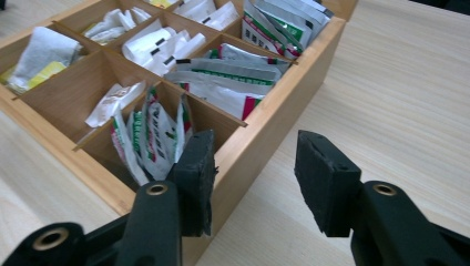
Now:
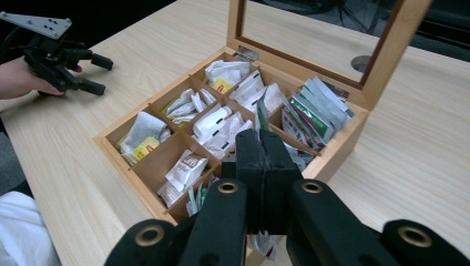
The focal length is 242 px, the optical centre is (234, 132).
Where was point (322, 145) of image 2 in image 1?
[297, 54]
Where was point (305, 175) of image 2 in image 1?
[282, 85]
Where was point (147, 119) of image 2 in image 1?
[49, 36]
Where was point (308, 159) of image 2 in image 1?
[284, 66]
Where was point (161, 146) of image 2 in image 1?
[71, 69]
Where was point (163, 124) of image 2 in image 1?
[76, 44]
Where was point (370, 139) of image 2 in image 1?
[339, 71]
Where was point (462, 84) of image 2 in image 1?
[416, 21]
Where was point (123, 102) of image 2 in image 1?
hidden
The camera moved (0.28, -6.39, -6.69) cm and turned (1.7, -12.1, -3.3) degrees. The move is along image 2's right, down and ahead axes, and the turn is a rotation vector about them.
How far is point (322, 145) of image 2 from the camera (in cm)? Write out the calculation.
In image 1: (297, 54)
Lens distortion: small
Corrected for the turn = (297, 54) rotated by (-1.7, 12.1, 3.3) degrees = (359, 61)
Disparity in y = 61 - 145 = -84 px
Pixels from centre = 61 - 132 = -71 px
Depth = (focal length * move down - pixels from centre * move ahead) / disparity = (242 * (-6.39) - (-71) * (-6.69)) / (-84) = (-1546.38 - 474.99) / (-84) = -2021.37 / (-84) = 24.1 cm
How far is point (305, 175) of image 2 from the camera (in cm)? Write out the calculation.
In image 1: (282, 85)
Lens distortion: small
Corrected for the turn = (282, 85) rotated by (-1.7, 12.1, 3.3) degrees = (341, 94)
Disparity in y = 94 - 175 = -81 px
Pixels from centre = 94 - 132 = -38 px
Depth = (focal length * move down - pixels from centre * move ahead) / disparity = (242 * (-6.39) - (-38) * (-6.69)) / (-81) = (-1546.38 - 254.22) / (-81) = -1800.6 / (-81) = 22.2 cm
